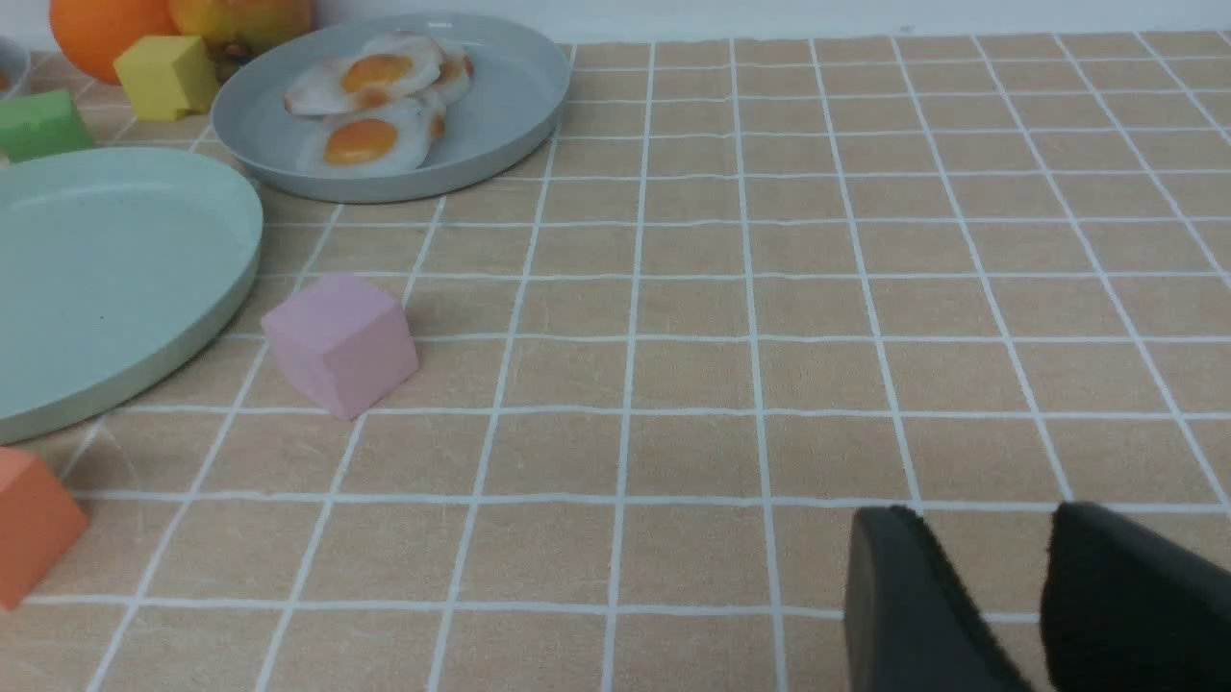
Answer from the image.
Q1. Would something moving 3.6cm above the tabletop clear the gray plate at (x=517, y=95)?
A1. Yes.

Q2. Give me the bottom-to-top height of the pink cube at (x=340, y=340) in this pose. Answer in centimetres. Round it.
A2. 3cm.

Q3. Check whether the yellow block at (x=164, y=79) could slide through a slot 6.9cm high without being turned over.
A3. Yes.

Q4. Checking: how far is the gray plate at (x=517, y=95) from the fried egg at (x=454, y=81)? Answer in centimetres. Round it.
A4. 4cm.

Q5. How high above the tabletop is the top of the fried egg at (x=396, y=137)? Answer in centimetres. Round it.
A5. 2cm.

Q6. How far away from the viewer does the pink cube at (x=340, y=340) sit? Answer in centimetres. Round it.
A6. 30cm.

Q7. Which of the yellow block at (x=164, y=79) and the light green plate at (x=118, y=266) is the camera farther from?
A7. The yellow block.

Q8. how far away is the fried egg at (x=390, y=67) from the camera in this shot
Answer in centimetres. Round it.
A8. 48cm.

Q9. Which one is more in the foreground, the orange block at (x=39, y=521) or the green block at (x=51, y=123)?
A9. The orange block.

